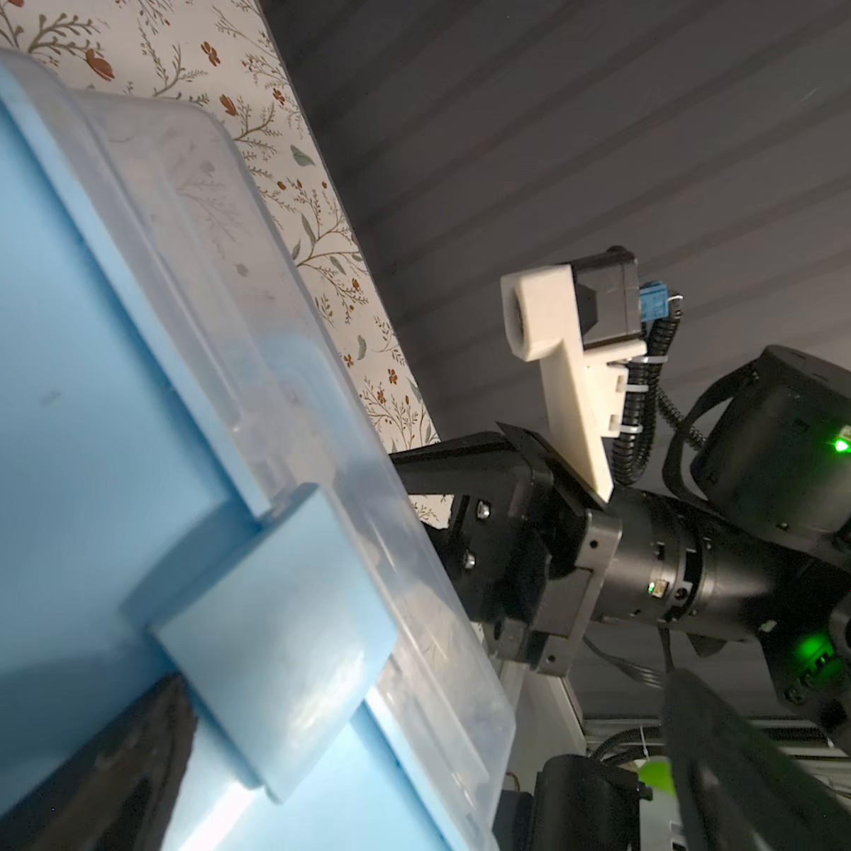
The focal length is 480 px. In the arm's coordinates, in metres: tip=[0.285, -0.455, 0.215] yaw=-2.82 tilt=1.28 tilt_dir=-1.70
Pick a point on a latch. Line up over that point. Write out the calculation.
Latch: pixel (274, 626)
Where the gripper would land: (331, 709)
Error right in the picture ~ -0.017 m
Error up in the picture ~ 0.013 m
Picture right, in the arm's axes = (cos(yaw), sin(yaw)) = (cos(-2.82), sin(-2.82)) = (-0.949, -0.316)
Picture up, in the arm's axes = (-sin(yaw), cos(yaw)) = (0.316, -0.949)
Move = error right * picture right + error up * picture up = -0.017 * (-0.949, -0.316) + 0.013 * (0.316, -0.949) = (0.020, -0.007) m
New position = tip + move = (0.285, -0.455) + (0.020, -0.007) = (0.305, -0.462) m
Length of the move = sqrt(0.020**2 + (-0.007)**2) = 0.021 m
Lined up to begin with (within 0.02 m)? 0.021 >= 0.02, so no
